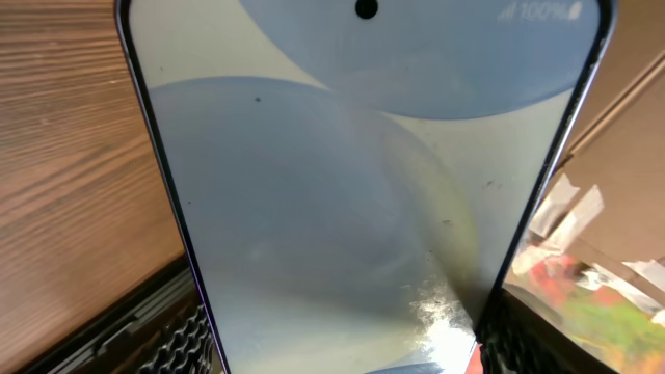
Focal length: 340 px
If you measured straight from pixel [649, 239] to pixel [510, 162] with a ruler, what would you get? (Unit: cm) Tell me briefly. Around 103.1 cm, point to point.
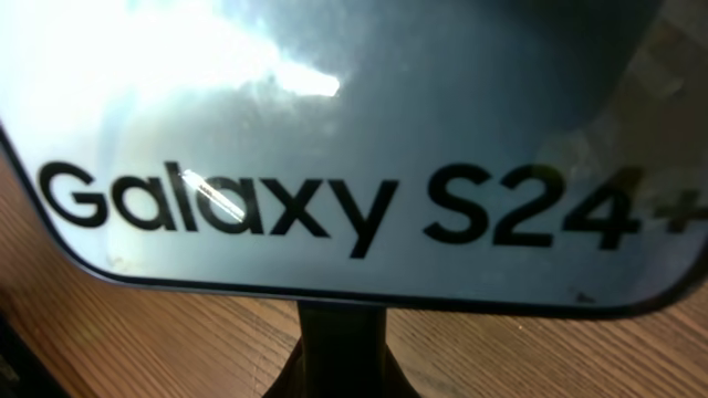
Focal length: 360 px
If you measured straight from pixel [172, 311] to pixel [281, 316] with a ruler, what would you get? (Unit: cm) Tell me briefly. Around 8.7 cm, point to point.
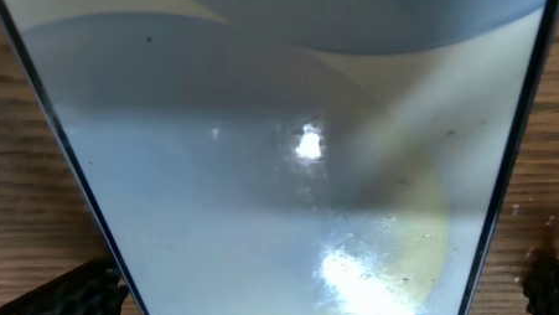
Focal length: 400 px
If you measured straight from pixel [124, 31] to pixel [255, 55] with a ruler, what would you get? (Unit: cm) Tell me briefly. Around 2.0 cm, point to point.
